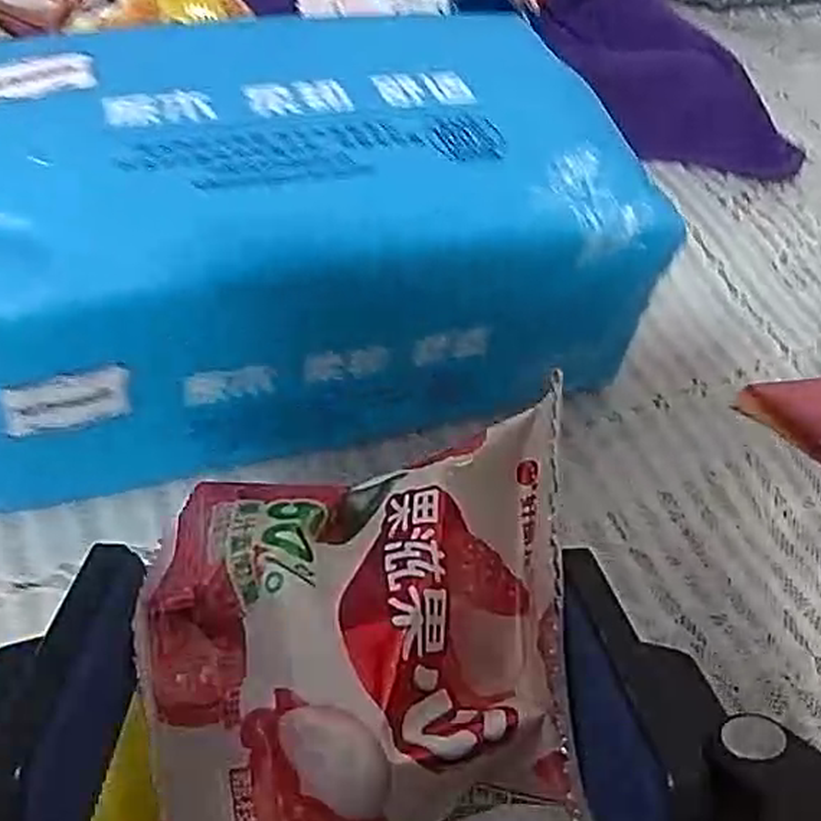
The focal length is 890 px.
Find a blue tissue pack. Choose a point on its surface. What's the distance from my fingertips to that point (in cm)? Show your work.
Where the fingertips would meet: at (336, 570), depth ≈ 13.1 cm
Blue tissue pack: at (208, 247), depth ≈ 14.9 cm
Ahead = object depth - fingertip depth = 14.9 - 13.1 = 1.8 cm
Right of the fingertips ≈ -2.2 cm
Down from the fingertips ≈ -5.0 cm
Distance = √(ahead² + right² + down²) = √(1.8² + (-2.2)² + (-5.0)²) = 5.8 cm
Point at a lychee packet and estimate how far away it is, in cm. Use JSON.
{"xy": [343, 650], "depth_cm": 10.1}
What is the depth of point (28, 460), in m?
0.158
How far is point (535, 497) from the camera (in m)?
0.115
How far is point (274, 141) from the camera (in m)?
0.166
